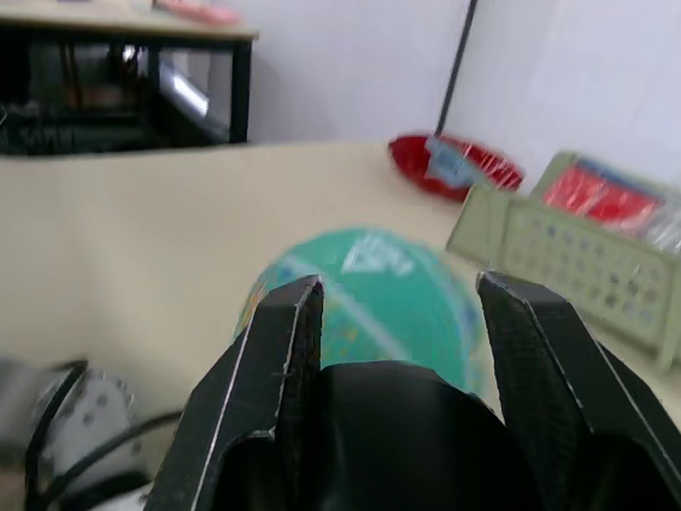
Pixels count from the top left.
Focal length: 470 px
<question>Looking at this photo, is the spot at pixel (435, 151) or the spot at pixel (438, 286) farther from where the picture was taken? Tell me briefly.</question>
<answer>The spot at pixel (435, 151), by depth.</answer>
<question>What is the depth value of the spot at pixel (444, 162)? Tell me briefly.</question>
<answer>83.0 centimeters or so.</answer>
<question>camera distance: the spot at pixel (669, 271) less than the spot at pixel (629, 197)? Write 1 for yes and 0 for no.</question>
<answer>1</answer>
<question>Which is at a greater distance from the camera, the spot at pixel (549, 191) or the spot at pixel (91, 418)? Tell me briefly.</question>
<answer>The spot at pixel (549, 191) lies farther out.</answer>
